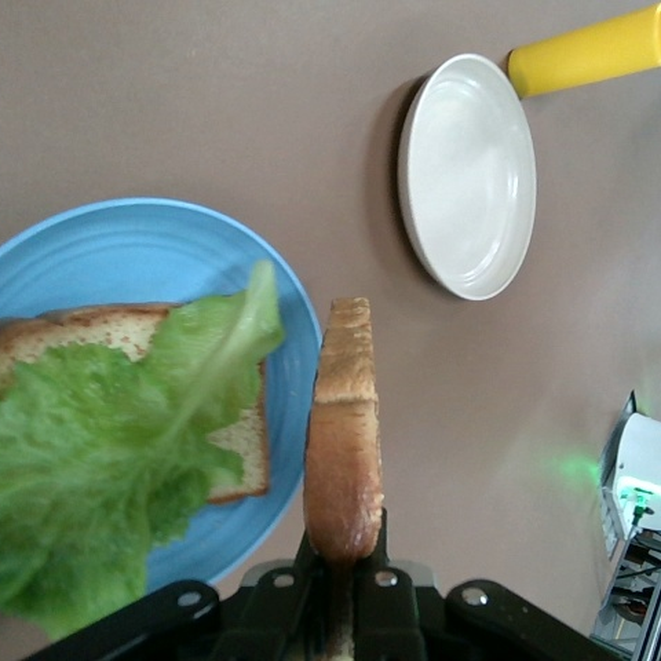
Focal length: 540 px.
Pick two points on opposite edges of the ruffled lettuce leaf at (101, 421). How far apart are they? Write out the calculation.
Physical size ≈ 10.2 cm
Endpoints: (70, 345), (153, 549)
Size in the image = √((153 - 70)² + (549 - 345)²) = 220 px
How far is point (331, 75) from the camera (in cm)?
36.4
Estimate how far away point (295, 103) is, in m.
0.343
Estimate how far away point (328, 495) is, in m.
0.124
